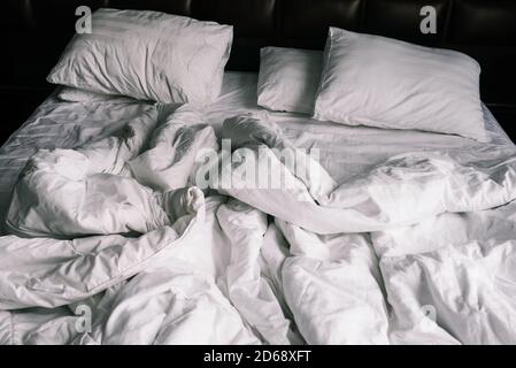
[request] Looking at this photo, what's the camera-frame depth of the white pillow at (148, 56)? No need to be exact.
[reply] 107in
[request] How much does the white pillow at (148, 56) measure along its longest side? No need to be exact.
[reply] 25in
